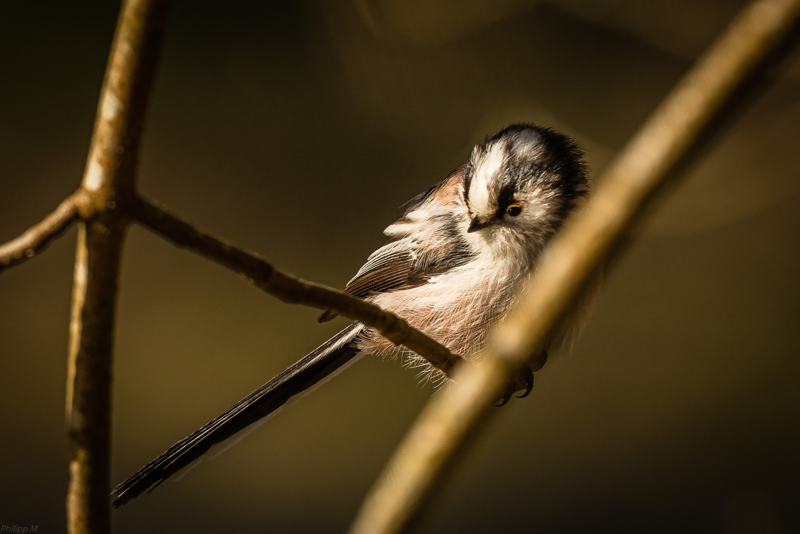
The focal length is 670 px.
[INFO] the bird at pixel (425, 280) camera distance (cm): 16.2
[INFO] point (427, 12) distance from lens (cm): 22.2
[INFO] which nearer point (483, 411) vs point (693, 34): point (483, 411)
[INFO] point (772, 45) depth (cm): 6.9
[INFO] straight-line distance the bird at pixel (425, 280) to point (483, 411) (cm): 8.8
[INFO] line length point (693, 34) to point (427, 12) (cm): 8.4
